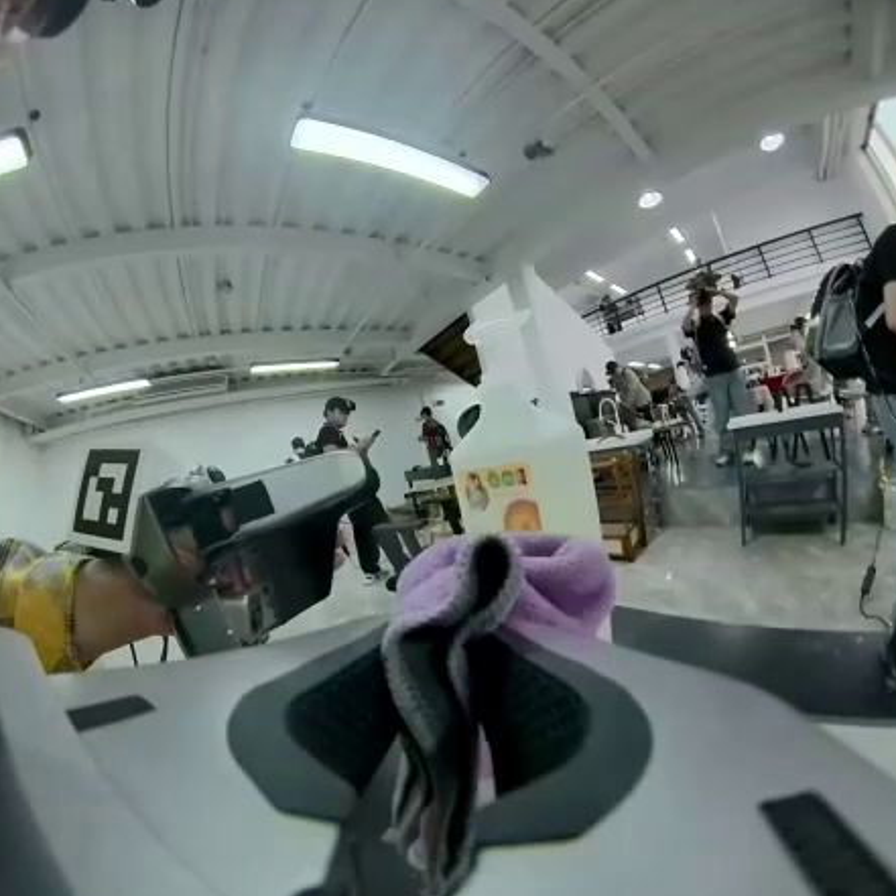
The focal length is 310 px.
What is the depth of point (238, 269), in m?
2.030
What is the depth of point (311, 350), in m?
3.768
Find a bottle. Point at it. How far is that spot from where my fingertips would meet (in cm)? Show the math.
Where the fingertips would meet: pixel (424, 610), depth ≈ 10.7 cm
Bottle: pixel (521, 466), depth ≈ 22.0 cm
Forward = object depth - fingertip depth = 22.0 - 10.7 = 11.3 cm
Right of the fingertips ≈ 6.3 cm
Down from the fingertips ≈ -5.3 cm
Straight-line distance = √(forward² + right² + down²) = √(11.3² + 6.3² + (-5.3)²) = 14.0 cm
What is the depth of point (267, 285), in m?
2.379
